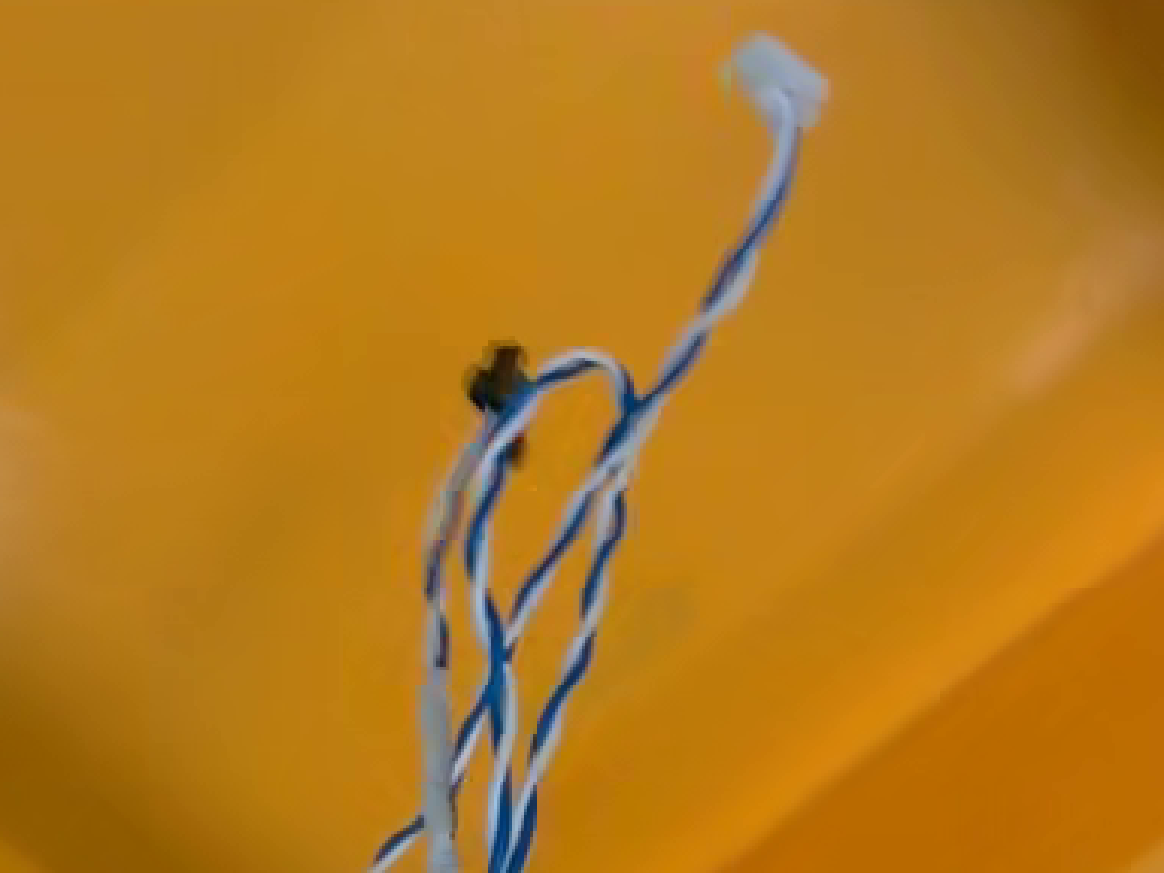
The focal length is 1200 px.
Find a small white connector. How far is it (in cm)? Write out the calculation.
Position in the image: (759, 65)
Opposite edges: (737, 52), (820, 114)
Span in pixels = √((820 - 737)² + (114 - 52)²) = 104 px
Real span ≈ 2.0 cm
Distance from the camera = focal length × real span / span in pixels = 1200 × 2.0 / 104 = 23.1 cm
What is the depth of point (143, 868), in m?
0.283
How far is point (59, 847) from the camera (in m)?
0.279
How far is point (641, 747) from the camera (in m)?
0.281
